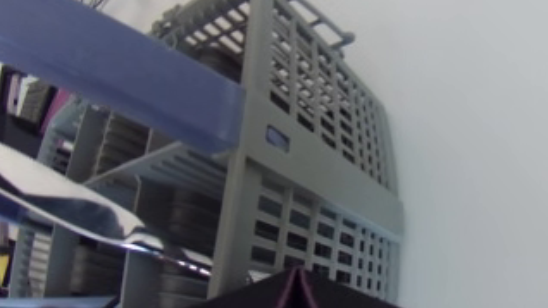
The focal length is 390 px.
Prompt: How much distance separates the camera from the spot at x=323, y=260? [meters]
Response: About 0.141 m.

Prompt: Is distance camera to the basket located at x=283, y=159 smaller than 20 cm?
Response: Yes.

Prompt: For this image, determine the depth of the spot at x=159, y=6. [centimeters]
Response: About 56.2 cm.

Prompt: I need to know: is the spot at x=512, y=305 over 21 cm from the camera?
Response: No.

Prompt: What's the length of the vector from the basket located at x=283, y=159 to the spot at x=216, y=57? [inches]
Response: About 3.6 in.

